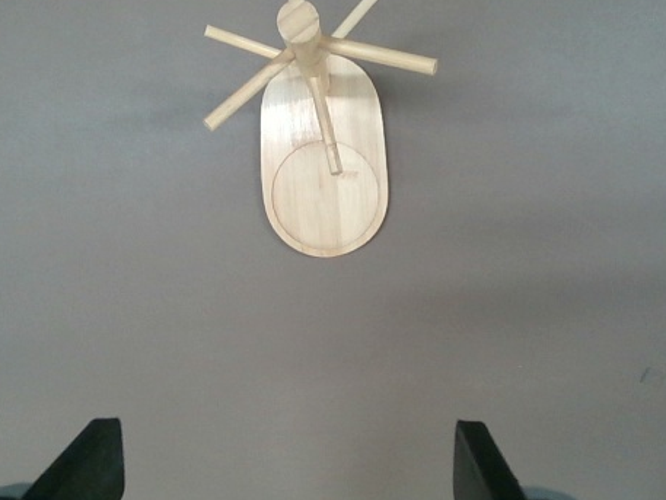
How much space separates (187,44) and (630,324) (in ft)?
1.925

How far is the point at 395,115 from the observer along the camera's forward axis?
2.016ft

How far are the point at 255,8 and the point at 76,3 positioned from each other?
19.5cm

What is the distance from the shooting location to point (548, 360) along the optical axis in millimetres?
656

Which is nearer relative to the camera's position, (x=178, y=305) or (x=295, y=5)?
(x=295, y=5)

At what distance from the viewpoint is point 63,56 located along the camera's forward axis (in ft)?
1.995

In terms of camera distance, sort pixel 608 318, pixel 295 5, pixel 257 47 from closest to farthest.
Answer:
1. pixel 295 5
2. pixel 257 47
3. pixel 608 318

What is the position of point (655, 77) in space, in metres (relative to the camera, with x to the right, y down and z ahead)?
(0.346, -0.185, 0.605)

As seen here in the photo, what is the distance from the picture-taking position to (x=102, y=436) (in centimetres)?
13.7

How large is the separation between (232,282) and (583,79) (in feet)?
1.461

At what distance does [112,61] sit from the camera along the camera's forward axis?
1.996 feet

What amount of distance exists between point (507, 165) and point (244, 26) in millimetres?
324

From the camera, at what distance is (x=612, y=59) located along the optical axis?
0.602 meters

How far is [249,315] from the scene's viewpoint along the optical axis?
2.142 ft

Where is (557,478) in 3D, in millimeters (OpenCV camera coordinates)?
(268, 273, 680)

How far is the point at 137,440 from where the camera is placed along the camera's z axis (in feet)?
2.232

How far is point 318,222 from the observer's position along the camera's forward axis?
62.4 centimetres

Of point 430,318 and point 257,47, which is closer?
point 257,47

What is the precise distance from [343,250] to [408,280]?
8.4cm

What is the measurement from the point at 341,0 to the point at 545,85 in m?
0.237

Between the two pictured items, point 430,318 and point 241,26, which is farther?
point 430,318

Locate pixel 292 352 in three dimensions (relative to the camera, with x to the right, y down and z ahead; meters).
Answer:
(-0.048, 0.118, 0.659)

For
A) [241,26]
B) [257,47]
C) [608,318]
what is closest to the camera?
[257,47]
